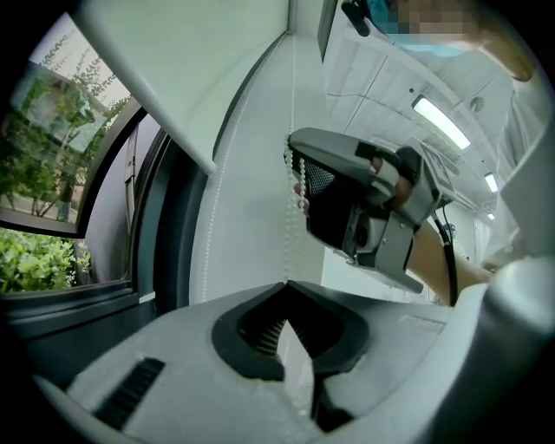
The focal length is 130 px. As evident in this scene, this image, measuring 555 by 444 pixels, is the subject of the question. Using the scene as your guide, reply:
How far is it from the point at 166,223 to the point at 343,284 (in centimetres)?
195.8

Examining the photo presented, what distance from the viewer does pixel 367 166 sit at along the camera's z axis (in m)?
0.082

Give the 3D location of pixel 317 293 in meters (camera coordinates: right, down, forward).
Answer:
(0.026, 0.049, 0.081)

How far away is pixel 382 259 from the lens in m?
0.073

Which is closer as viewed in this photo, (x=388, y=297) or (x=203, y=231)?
(x=203, y=231)

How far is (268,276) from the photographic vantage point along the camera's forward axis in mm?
202

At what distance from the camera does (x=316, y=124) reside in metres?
0.244

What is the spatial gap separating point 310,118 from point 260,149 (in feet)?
0.471

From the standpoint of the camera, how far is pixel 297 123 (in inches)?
9.60

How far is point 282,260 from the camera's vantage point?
205 mm

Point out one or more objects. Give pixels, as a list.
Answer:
- chain [303,178]
- blind [174,53]

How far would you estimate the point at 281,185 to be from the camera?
0.223 meters

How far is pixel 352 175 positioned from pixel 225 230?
19.6 centimetres

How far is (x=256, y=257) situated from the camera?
206 millimetres

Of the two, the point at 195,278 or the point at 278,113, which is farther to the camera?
the point at 278,113

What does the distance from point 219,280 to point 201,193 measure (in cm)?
15.5

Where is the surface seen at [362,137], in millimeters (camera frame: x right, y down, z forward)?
(1196, -1225, 1524)

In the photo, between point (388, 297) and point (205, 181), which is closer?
point (205, 181)
